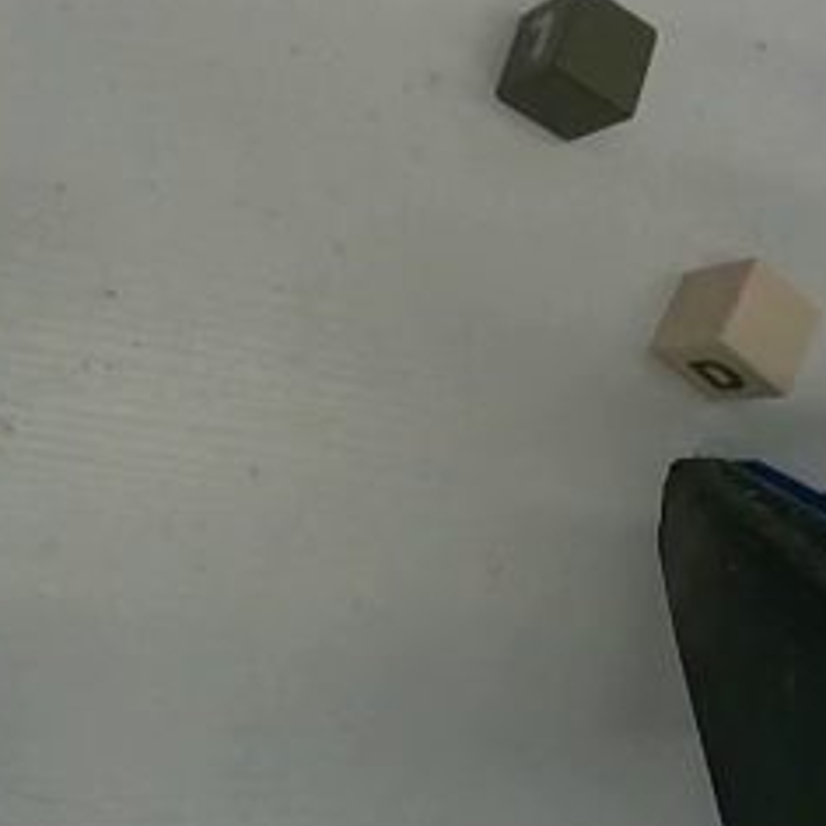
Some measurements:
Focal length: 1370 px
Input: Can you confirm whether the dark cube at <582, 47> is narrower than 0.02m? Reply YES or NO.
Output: NO
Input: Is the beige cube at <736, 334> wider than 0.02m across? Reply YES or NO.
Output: YES
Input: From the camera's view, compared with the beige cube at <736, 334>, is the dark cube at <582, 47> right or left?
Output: Left
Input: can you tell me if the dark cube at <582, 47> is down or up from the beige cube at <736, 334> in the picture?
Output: Up
